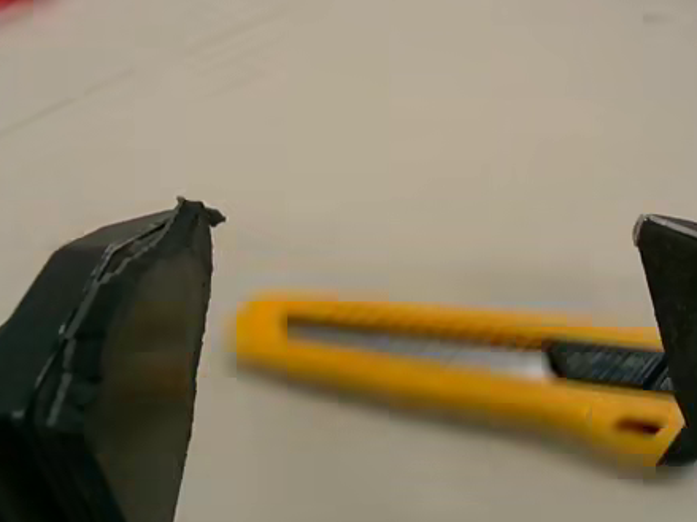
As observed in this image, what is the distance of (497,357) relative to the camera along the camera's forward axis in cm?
15.5

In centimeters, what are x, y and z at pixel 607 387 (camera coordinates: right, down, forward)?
(6.1, 3.0, 14.2)

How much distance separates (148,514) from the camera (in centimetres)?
6.9

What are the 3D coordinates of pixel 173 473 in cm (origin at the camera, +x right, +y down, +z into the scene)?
(-2.2, 2.6, 7.8)

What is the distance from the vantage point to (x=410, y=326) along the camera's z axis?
6.38 inches

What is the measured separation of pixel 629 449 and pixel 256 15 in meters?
0.248

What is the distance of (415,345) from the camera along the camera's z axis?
0.529 feet

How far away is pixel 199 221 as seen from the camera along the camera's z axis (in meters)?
0.097

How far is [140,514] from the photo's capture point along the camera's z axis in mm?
67

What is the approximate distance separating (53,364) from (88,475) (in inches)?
0.43

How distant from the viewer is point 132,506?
0.065 meters

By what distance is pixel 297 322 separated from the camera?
17.0 centimetres

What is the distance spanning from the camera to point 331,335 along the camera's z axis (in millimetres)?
166

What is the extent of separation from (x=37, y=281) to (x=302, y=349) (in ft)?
0.313

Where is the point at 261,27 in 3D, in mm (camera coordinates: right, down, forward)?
(-39, -106, 288)

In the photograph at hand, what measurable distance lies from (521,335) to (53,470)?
120mm
